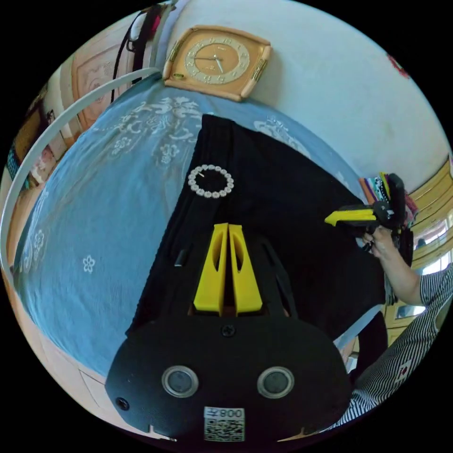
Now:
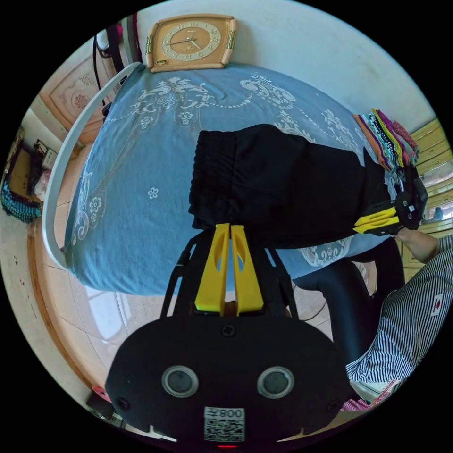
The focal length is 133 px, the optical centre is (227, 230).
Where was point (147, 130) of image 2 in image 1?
[115, 159]
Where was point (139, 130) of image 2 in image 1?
[108, 155]
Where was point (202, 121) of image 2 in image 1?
[187, 166]
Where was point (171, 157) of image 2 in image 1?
[124, 215]
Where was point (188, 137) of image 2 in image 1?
[159, 187]
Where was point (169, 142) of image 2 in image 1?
[130, 187]
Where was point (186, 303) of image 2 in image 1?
on the gripper
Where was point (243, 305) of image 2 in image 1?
on the gripper
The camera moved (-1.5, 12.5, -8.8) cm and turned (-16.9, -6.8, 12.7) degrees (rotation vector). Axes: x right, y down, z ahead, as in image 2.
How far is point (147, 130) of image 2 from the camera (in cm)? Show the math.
In image 1: (115, 159)
Lens distortion: too large to triangulate
Estimated depth ≈ 25.3 cm
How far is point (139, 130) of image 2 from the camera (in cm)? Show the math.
In image 1: (108, 155)
Lens distortion: too large to triangulate
Estimated depth ≈ 24.9 cm
